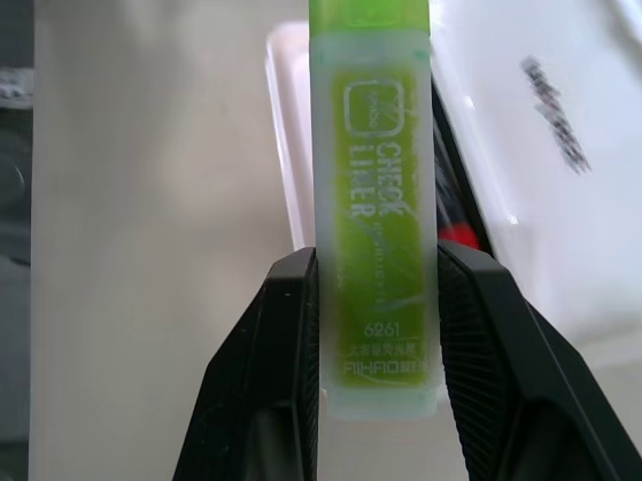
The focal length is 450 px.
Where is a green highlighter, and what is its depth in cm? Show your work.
Pixel: (370, 173)
Opposite edges: (315, 182), (434, 178)
Size in the image = √((434 − 315)² + (182 − 178)²) = 119 px
Physical size ≈ 2.4 cm
Depth = focal length × physical size / size in the image = 450 × 2.4 / 119 = 9.1 cm
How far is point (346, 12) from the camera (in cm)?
8.7
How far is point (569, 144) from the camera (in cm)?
16.9
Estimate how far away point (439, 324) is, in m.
0.09
